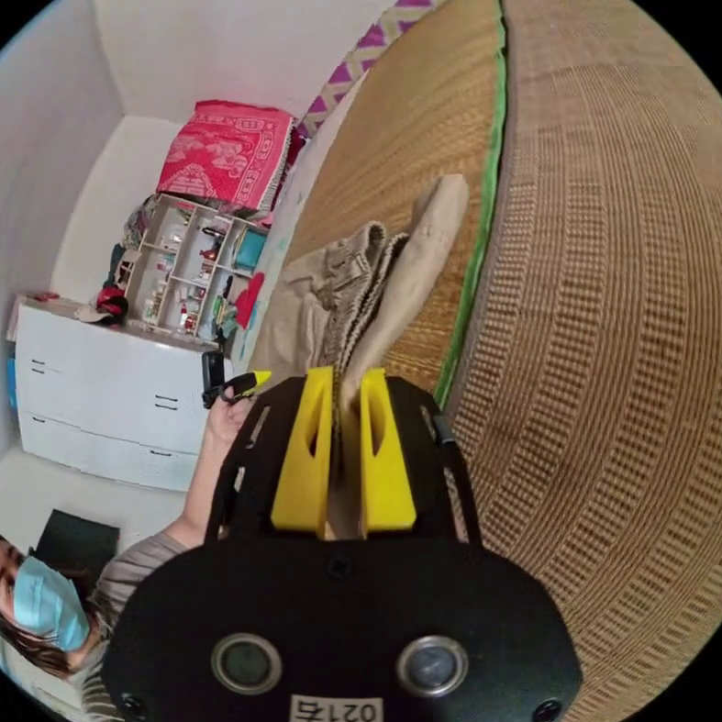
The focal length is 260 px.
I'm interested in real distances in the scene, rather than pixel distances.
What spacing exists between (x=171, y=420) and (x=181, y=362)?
26.22 inches

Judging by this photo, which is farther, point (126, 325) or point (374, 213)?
point (126, 325)

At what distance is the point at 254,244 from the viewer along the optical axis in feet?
8.900

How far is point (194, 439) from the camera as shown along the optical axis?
2440 millimetres

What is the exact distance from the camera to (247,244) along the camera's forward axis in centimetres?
268.4

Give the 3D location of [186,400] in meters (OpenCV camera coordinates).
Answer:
(-1.829, 0.408, 2.327)

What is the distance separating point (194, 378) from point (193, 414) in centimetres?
40.6

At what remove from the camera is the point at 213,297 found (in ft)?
9.136

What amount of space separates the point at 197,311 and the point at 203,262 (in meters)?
0.588

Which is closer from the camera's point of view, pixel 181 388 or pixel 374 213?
pixel 374 213

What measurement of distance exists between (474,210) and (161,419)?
10.220ft

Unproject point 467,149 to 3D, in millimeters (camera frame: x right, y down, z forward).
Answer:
(155, -300, 279)

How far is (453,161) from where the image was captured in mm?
300

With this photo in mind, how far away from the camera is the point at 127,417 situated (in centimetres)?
204.3

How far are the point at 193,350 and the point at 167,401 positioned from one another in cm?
62.7

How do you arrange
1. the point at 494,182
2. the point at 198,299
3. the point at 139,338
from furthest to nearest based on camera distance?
the point at 198,299 > the point at 139,338 > the point at 494,182

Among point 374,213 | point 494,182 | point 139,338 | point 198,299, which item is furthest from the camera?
point 198,299

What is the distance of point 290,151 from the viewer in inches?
86.32

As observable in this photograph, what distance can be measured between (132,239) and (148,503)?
3.070 metres

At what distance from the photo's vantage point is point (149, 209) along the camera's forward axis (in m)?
1.974

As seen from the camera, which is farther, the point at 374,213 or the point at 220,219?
the point at 220,219

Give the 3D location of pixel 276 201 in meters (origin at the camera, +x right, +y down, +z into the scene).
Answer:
(-0.876, -1.696, 2.357)

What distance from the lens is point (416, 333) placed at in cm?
30.8
